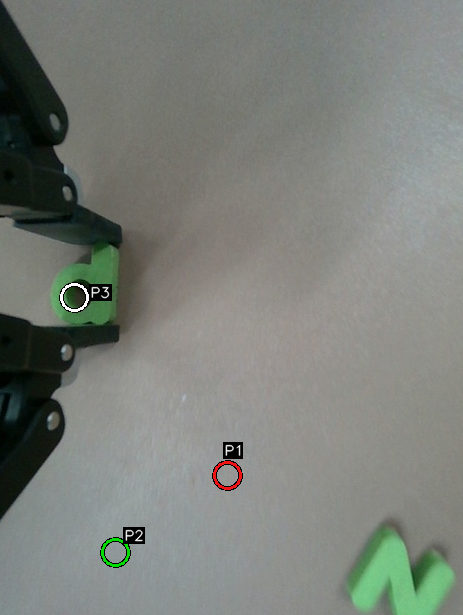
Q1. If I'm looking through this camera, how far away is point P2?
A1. Approximately 15.9 centimeters.

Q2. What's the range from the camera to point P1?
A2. Its depth is about 15.6 centimeters.

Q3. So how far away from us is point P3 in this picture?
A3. Roughly 15.3 centimeters from the viewpoint.

